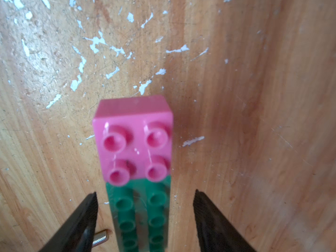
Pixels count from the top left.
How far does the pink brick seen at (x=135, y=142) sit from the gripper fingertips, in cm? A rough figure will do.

Roughly 5 cm.

